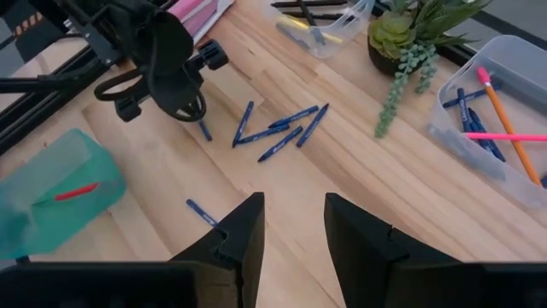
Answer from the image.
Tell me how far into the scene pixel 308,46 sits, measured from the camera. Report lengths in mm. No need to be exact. ~497 millimeters
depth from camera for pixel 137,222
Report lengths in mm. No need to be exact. ~439 millimeters
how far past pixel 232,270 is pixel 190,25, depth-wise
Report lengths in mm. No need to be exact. ~466 millimeters
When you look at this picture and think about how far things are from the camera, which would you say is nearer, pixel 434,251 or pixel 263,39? pixel 434,251
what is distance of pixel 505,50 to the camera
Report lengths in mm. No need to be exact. ~359 millimeters
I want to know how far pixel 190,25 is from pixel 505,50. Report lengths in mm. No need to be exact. ~498 millimeters
